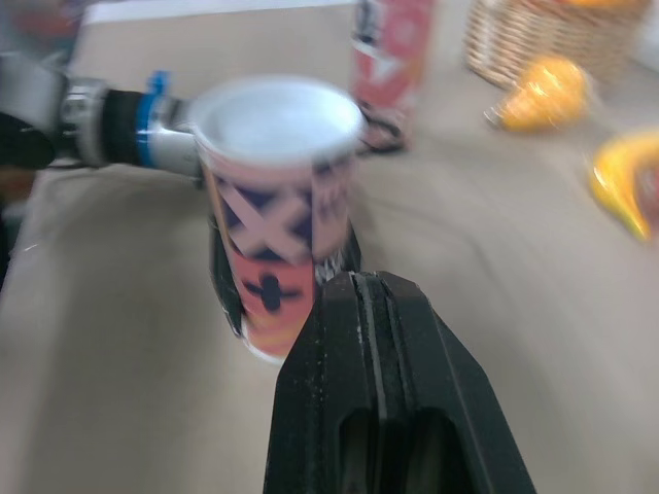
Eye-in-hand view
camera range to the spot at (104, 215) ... 33 cm
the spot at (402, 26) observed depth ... 31 cm
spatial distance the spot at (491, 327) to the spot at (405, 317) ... 22 cm
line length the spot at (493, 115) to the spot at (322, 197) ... 37 cm
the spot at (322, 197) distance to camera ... 16 cm
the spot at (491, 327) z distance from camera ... 26 cm
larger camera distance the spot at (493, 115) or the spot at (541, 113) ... the spot at (493, 115)
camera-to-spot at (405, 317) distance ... 7 cm
